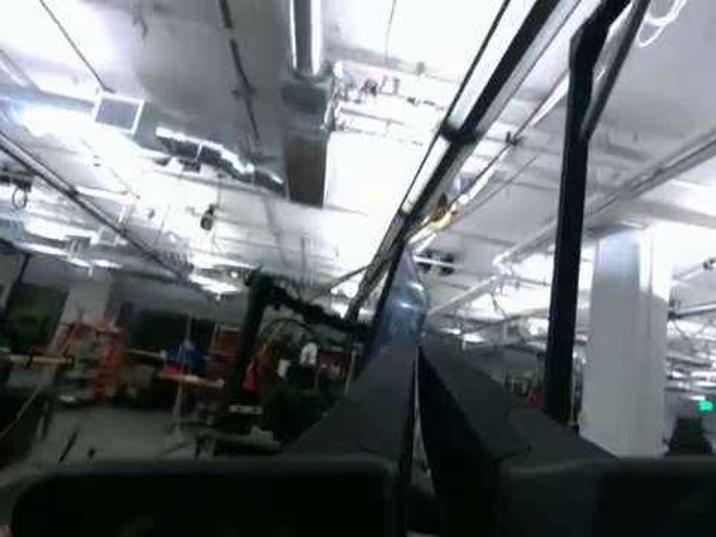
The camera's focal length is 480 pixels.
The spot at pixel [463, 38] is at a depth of 216.1 cm.
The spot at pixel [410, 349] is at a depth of 9.6 cm.
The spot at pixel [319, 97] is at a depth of 256.8 cm.
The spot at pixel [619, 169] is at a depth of 280.3 cm.
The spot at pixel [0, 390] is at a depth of 321.5 cm.
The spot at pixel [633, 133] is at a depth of 253.9 cm.
